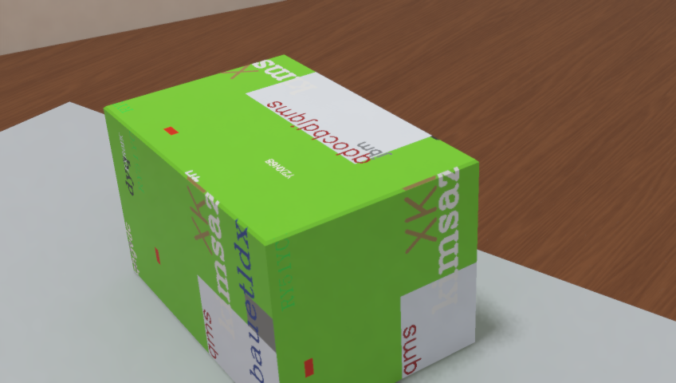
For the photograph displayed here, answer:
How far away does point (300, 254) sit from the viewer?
0.267 m

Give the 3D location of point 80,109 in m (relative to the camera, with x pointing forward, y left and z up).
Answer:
(0.512, 0.136, 0.043)

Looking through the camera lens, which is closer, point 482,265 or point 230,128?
point 230,128

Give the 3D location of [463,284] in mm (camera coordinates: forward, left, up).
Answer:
(312, -40, -30)

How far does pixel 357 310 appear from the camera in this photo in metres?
0.289

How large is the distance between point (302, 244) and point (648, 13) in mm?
3259

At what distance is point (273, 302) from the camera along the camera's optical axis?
0.268 meters

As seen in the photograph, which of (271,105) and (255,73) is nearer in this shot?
(271,105)

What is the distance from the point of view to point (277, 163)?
298 millimetres

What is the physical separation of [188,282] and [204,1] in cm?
325.8

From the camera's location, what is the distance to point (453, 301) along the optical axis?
1.024 feet

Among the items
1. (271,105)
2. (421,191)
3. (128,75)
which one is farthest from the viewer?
(128,75)

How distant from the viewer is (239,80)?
35.5 centimetres

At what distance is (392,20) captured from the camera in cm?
335.9

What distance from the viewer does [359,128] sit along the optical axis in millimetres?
315

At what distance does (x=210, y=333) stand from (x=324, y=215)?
76 millimetres

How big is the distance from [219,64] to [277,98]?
2797mm
